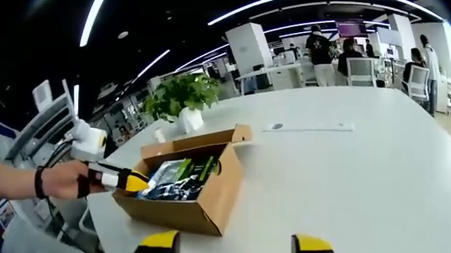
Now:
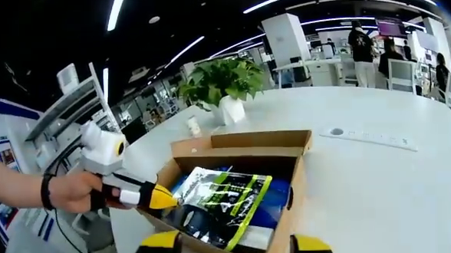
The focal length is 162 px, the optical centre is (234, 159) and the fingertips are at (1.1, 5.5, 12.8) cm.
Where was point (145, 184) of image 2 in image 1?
[123, 170]
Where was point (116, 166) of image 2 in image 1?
[99, 156]
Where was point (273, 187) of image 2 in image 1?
[212, 167]
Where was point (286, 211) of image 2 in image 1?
[215, 175]
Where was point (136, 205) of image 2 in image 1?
[114, 188]
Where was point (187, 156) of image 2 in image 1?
[154, 157]
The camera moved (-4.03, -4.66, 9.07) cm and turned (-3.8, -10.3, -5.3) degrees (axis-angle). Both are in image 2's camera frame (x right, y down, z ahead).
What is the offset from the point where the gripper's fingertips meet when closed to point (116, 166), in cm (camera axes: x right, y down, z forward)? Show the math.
Same point in image 1: (99, 156)
Lens distortion: too large to triangulate
Depth by eye ≈ 21.9 cm
Right of the camera ≈ -19.9 cm
Down from the camera ≈ 1.2 cm
Offset = (right, down, depth) - fingertips = (-19.9, 1.2, 21.9) - (1.1, 5.5, 12.8) = (-21.0, -4.3, 9.1) cm
Between the fingers? no
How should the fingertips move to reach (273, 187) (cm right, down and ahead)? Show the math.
Same point in image 1: (212, 167)
Lens distortion: small
Corrected for the turn = (212, 167) rotated by (3.8, 10.3, 5.3) degrees = (241, 156)
Parallax in x = 241 - 273 = -32 px
Pixels from centre = 241 - 234 = 7 px
Depth = (focal length · move right - pixels from centre · move ahead) / parallax = (162 · (-4.03) - 7 · 9.07) / (-32) = (-652.86 - 63.49) / (-32) = -716.35 / (-32) = 22.4 cm
Right of the camera = (x - centre x) · depth / focal length = (273 - 234) · 22.4 / 162 = 5.4 cm
Down from the camera = (y - centre y) · depth / focal length = (187 - 159) · 22.4 / 162 = 3.9 cm
Offset = (right, down, depth) - fingertips = (5.4, 3.9, 22.4) - (1.1, 5.5, 12.8) = (4.3, -1.6, 9.6) cm
Between the fingers? no
